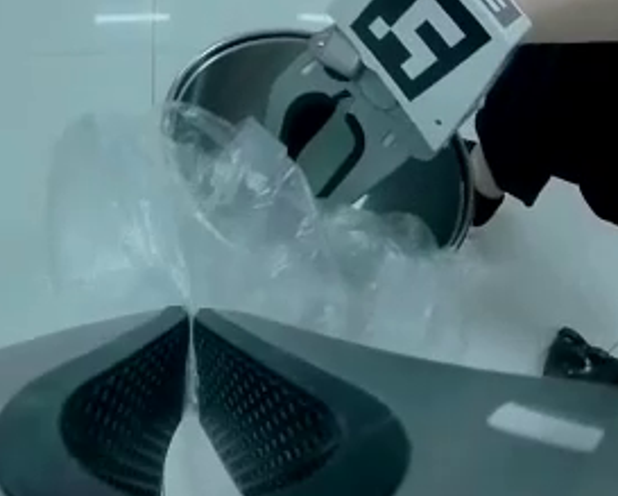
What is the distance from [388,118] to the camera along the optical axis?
0.202 metres

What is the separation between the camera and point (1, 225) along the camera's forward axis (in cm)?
38.6

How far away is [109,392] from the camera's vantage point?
0.075 m

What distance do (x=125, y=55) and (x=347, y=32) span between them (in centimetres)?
62.5

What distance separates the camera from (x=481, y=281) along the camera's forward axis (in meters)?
0.645

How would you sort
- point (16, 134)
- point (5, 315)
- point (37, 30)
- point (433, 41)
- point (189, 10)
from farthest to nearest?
point (189, 10)
point (37, 30)
point (16, 134)
point (5, 315)
point (433, 41)

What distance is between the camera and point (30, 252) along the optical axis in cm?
39.6

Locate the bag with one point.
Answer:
[225, 195]

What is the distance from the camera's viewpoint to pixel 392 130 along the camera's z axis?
20.4cm

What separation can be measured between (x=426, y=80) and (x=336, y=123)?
7.5 cm

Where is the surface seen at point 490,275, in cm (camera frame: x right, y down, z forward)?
(33.1, 6.0, 65.7)

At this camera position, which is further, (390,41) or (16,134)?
(16,134)

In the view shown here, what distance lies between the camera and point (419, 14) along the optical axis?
0.498ft

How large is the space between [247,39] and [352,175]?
0.533ft

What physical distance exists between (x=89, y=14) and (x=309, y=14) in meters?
0.591

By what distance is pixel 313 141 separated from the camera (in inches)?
9.93

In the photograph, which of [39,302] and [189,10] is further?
[189,10]

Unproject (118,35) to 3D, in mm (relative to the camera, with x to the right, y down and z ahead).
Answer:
(-405, -471, 579)
